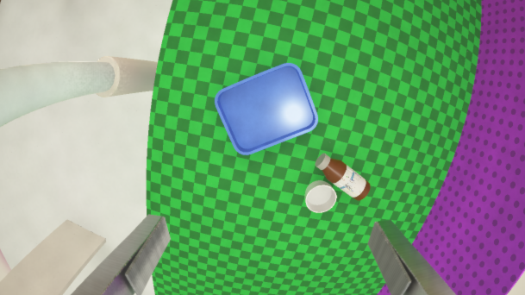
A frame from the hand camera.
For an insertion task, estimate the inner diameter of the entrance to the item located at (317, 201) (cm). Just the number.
6.0
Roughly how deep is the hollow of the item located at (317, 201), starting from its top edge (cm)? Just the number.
2.5
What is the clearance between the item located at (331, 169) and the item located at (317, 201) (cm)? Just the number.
0.7
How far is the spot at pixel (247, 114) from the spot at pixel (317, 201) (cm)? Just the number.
23.3
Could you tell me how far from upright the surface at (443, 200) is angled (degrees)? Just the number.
0
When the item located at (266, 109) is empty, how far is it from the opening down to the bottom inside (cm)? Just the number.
2.2
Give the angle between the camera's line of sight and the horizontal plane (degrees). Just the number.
74
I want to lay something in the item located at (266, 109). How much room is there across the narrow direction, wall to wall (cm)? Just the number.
11.9
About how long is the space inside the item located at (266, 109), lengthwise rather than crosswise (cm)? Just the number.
15.2
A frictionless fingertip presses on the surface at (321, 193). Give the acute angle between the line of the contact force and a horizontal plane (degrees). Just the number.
90
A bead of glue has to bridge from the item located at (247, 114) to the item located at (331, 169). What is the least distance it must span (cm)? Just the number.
5.4
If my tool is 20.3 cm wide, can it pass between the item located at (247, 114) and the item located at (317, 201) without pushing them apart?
nope
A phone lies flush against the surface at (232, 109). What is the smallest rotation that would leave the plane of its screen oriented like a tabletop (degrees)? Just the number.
0
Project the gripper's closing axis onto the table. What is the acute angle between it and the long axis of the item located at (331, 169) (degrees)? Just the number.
35
